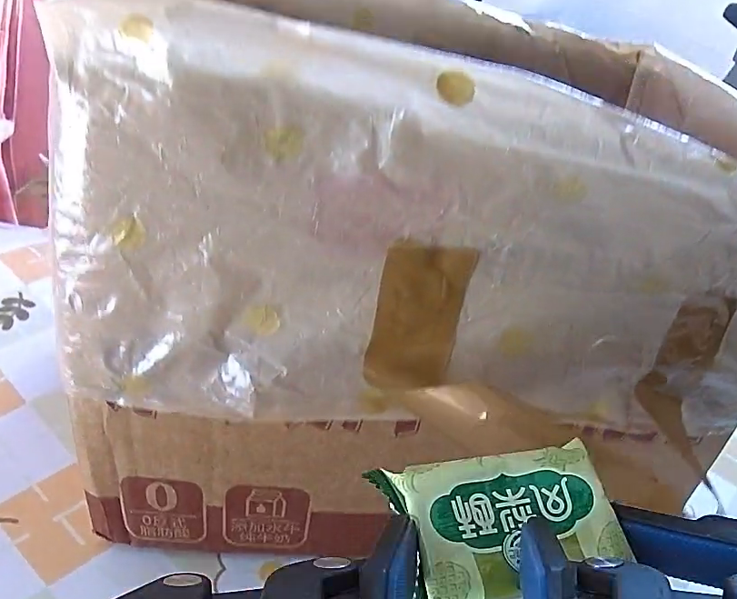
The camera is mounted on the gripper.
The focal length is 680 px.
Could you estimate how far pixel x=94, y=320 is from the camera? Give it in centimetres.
20.8
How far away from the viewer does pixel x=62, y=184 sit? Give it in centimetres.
18.4
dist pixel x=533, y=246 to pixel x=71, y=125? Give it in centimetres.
14.3
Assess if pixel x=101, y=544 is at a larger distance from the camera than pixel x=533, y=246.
yes
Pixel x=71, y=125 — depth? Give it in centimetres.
17.3
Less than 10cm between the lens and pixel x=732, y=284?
no
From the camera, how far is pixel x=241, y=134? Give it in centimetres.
17.9
